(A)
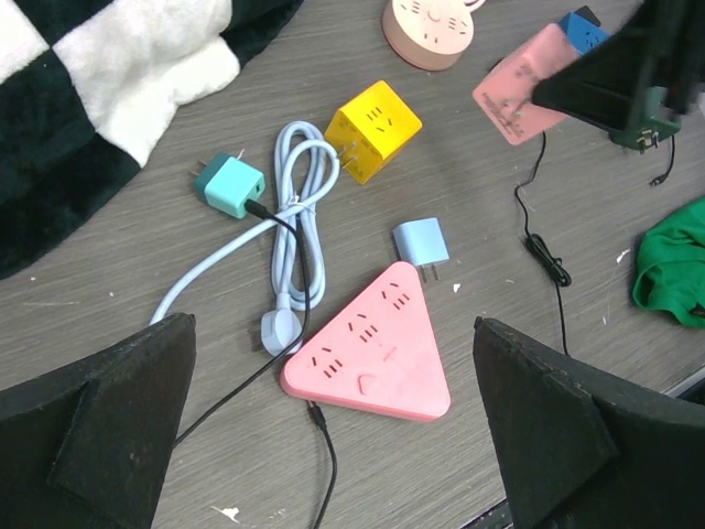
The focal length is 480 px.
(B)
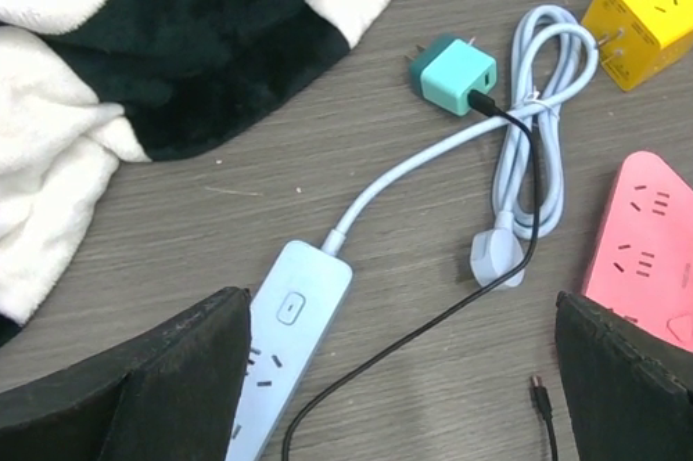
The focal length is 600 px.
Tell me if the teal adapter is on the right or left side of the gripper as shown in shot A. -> left
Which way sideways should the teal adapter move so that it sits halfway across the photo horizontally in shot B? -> left
